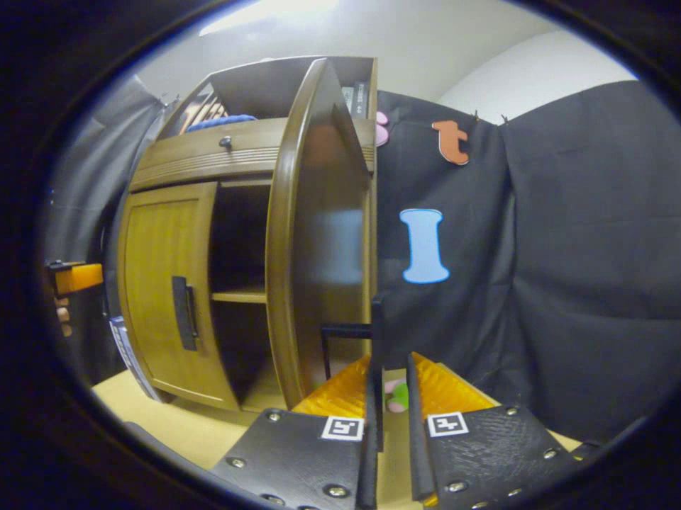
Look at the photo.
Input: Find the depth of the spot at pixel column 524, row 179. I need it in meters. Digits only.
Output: 0.722
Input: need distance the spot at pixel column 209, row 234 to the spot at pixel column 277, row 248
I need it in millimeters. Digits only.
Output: 284
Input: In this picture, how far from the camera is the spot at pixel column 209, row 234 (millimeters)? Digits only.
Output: 344
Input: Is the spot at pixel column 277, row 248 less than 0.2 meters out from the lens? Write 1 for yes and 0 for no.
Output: 1
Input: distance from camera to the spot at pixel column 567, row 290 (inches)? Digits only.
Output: 19.2
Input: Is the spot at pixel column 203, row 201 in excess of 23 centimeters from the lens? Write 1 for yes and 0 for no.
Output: 1
